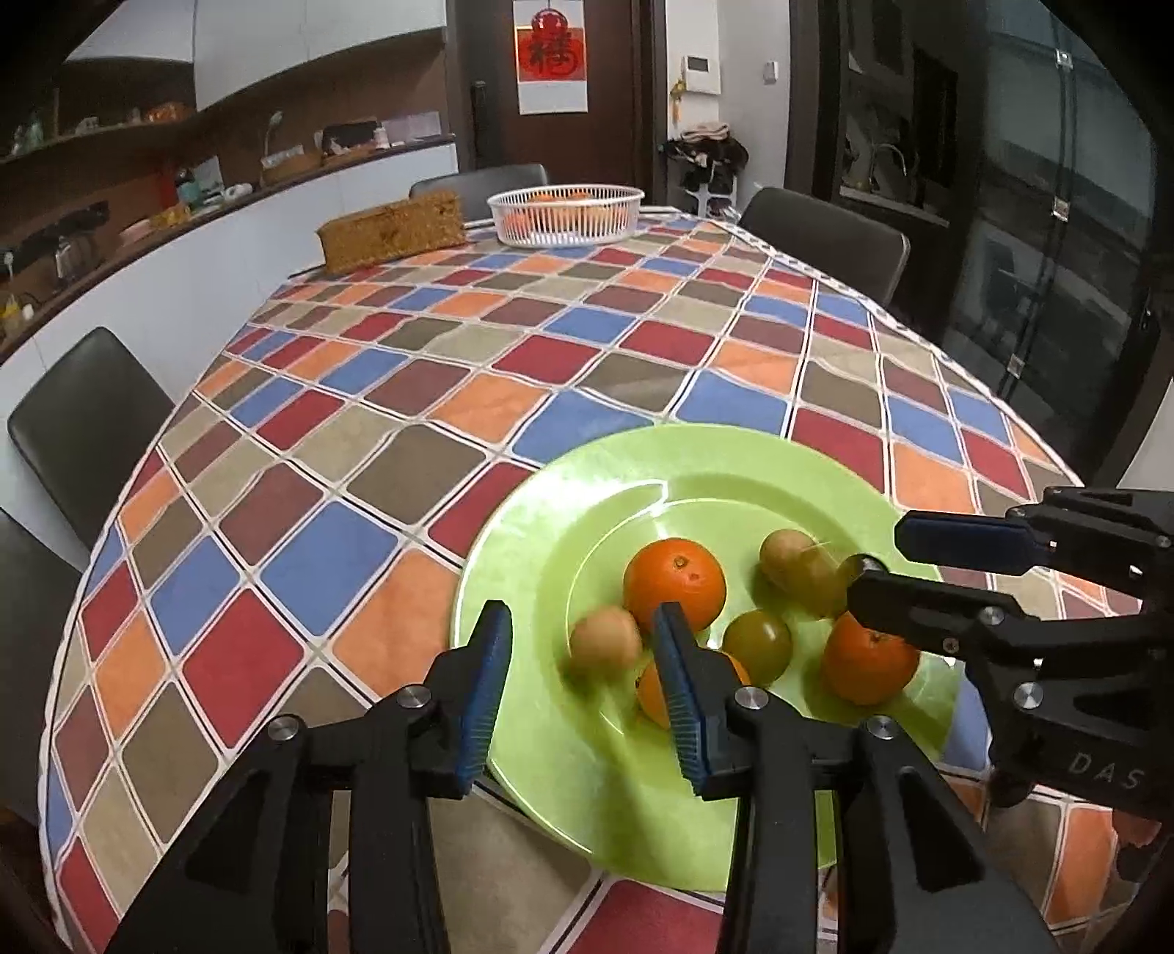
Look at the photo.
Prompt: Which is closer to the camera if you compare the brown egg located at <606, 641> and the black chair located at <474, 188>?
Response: The brown egg

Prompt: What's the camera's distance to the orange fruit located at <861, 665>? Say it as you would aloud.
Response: Thirteen centimetres

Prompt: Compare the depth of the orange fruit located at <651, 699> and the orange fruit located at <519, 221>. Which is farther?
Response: The orange fruit located at <519, 221>

